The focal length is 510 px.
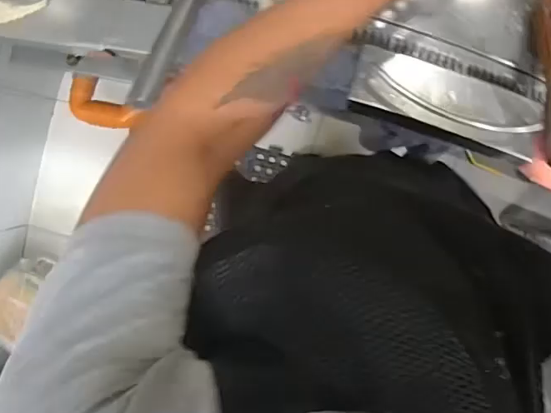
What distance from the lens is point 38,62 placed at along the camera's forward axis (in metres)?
1.262

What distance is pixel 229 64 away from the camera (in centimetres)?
35.9

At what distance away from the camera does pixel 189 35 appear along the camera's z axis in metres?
0.640

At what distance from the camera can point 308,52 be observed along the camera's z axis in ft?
1.247

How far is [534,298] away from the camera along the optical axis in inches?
9.01

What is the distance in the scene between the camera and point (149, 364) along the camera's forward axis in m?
0.209

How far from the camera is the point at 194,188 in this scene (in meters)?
0.315

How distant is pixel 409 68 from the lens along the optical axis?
62.4cm

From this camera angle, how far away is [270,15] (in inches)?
14.57
